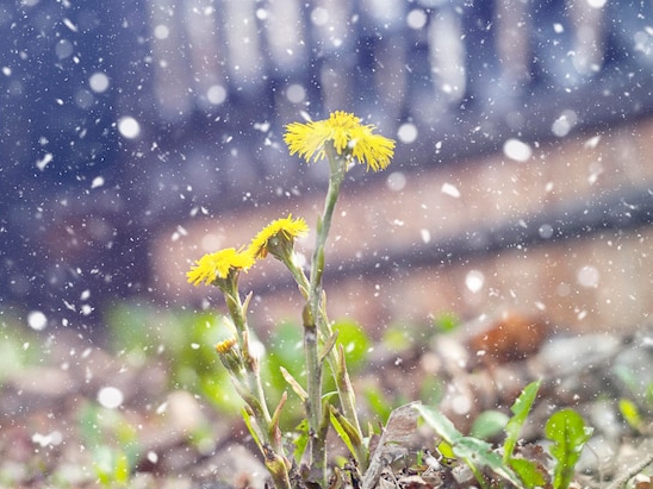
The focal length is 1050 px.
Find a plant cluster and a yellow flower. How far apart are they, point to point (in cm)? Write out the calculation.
Plant cluster: pixel (316, 321), depth ≈ 28.8 cm
Yellow flower: pixel (340, 139), depth ≈ 28.2 cm
Gap in the image plane ≈ 5.0 cm
Depth gap = 28.8 - 28.2 = 0.6 cm
Total distance = √(gap in the image plane² + depth gap²) = √(5.0² + 0.6²) = 5.0 cm
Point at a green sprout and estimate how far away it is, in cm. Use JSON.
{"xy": [507, 459], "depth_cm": 27.8}
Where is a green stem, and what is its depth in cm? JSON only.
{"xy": [315, 315], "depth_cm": 28.8}
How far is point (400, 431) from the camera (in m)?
0.30
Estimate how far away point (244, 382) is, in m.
0.30
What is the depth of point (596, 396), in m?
0.39
